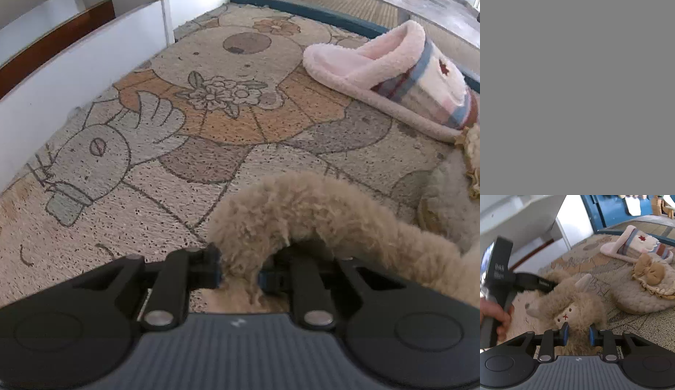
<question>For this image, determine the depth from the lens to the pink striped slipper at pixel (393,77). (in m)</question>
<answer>The range from the camera to the pink striped slipper at pixel (393,77) is 0.248 m.</answer>
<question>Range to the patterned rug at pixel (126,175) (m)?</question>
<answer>From the viewpoint of this photo, the patterned rug at pixel (126,175) is 0.238 m away.</answer>
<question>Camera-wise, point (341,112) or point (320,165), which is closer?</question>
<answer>The nearer to the camera, of point (341,112) and point (320,165), is point (320,165).</answer>
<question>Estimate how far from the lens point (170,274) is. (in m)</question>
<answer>Point (170,274) is at a depth of 0.084 m.</answer>
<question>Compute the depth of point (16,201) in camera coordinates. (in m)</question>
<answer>The depth of point (16,201) is 0.218 m.</answer>
